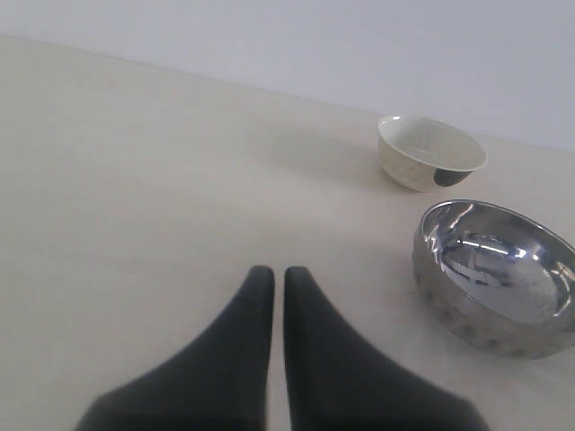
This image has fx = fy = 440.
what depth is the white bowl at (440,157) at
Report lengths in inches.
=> About 21in
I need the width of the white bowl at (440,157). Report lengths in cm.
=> About 12cm
